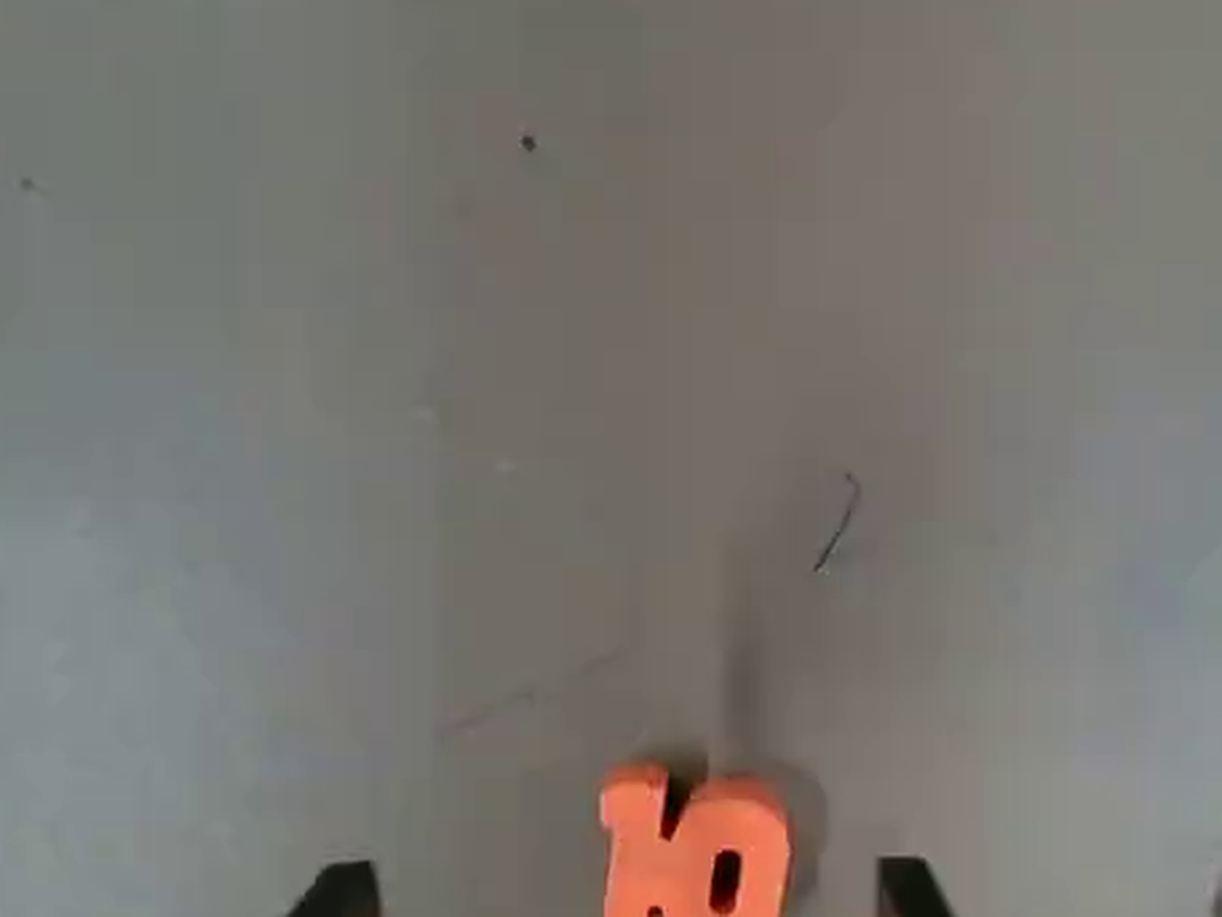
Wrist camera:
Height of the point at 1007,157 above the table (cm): 0.0
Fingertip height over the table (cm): 6.5
